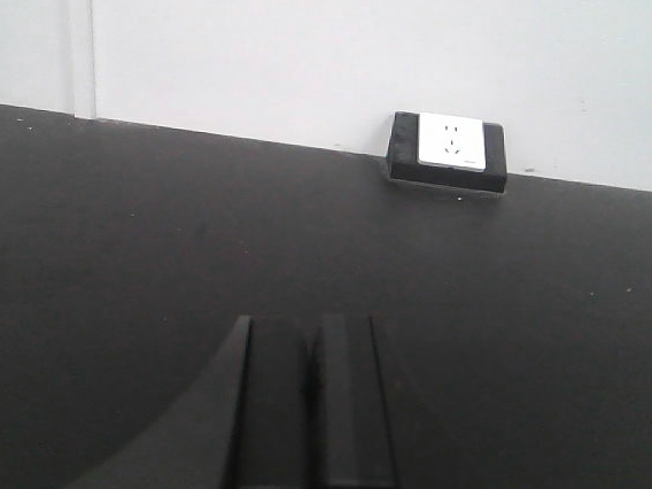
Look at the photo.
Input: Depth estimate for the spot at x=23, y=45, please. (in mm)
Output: 750 mm
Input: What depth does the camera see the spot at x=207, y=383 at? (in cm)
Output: 9.4 cm
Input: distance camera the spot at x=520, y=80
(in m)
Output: 0.761 m
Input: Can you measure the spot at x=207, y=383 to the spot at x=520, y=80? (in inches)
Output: 30.0 in
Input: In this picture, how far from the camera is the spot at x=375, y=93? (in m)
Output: 0.774 m
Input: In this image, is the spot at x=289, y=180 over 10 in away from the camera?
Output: Yes
